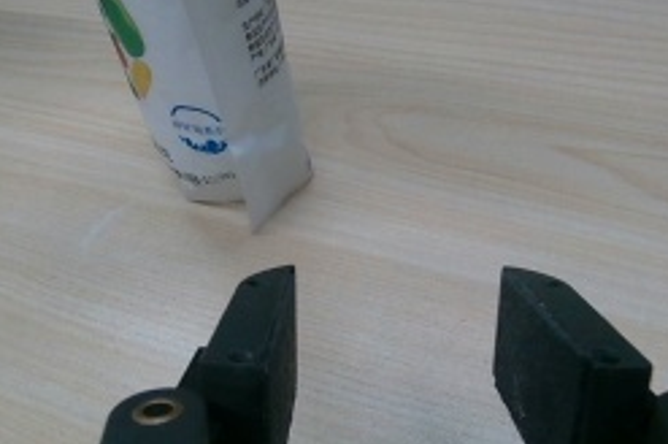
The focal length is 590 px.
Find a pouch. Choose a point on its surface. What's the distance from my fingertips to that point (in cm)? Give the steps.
Where the fingertips would meet: pixel (394, 310), depth: about 11.2 cm
Pouch: pixel (201, 74), depth: about 14.9 cm
Forward = object depth - fingertip depth = 14.9 - 11.2 = 3.7 cm
Right of the fingertips: about -4.6 cm
Down from the fingertips: about -5.8 cm
Straight-line distance = sqrt(forward^2 + right^2 + down^2) = sqrt(3.7^2 + (-4.6)^2 + (-5.8)^2) = 8.3 cm
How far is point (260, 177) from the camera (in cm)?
18.6
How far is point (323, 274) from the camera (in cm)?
18.3
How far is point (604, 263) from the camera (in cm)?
17.8
